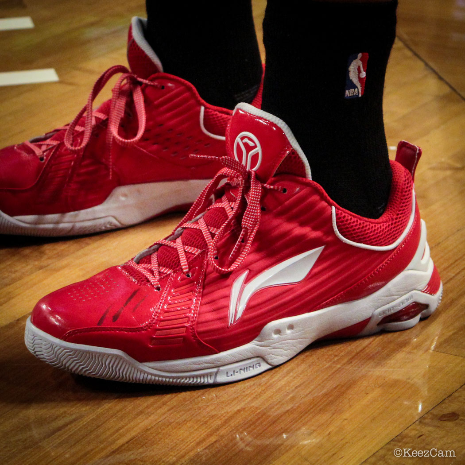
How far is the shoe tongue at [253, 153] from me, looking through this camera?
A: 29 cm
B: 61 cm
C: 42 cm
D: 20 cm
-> B: 61 cm
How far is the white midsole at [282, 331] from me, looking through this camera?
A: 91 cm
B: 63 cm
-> B: 63 cm
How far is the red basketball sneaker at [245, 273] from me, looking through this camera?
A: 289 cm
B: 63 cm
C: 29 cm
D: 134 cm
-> B: 63 cm
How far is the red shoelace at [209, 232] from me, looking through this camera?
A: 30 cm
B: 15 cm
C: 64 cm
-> C: 64 cm
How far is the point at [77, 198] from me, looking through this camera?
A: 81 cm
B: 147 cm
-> A: 81 cm
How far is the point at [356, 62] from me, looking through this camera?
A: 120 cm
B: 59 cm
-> B: 59 cm
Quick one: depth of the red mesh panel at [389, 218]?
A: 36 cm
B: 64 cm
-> B: 64 cm
